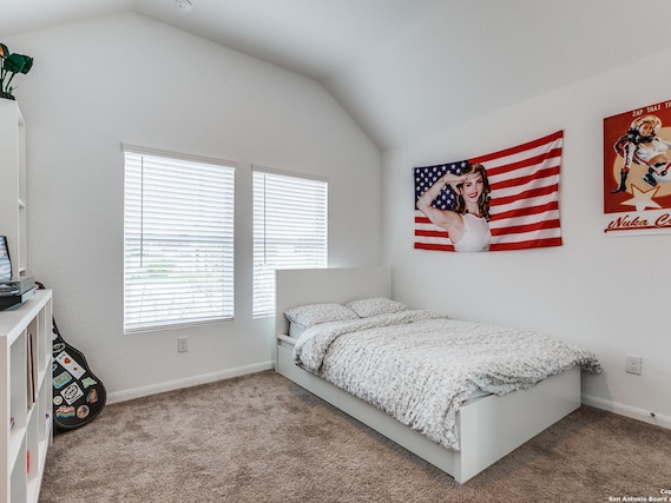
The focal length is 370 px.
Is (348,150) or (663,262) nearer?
(663,262)

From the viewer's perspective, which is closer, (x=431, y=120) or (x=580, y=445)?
(x=580, y=445)

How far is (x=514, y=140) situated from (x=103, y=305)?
345 centimetres

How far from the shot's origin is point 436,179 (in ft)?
11.9

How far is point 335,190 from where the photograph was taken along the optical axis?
392cm

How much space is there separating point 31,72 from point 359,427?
10.3ft

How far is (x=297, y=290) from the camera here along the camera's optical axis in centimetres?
343

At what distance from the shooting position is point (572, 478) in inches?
69.8

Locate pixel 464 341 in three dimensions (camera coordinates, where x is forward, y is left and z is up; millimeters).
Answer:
(2488, -870, -607)

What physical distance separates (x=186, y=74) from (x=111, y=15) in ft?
1.96

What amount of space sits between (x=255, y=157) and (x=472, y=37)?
1984 millimetres

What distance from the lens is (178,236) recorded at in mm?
2927

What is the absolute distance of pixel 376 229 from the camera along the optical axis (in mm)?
4262

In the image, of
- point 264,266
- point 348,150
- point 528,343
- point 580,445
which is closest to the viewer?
point 580,445

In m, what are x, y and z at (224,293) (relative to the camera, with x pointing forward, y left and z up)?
(3.16, 0.96, -0.37)

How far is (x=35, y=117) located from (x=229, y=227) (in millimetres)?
1479

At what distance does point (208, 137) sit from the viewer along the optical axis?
307 centimetres

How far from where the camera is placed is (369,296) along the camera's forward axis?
3948 mm

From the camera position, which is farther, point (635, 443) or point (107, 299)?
point (107, 299)

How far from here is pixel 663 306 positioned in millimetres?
2294

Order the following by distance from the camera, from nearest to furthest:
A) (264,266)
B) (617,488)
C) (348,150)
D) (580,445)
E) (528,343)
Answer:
(617,488) < (580,445) < (528,343) < (264,266) < (348,150)

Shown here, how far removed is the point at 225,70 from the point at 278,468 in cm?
305

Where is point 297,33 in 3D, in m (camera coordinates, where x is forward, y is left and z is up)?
(2.98, 0.31, 1.78)
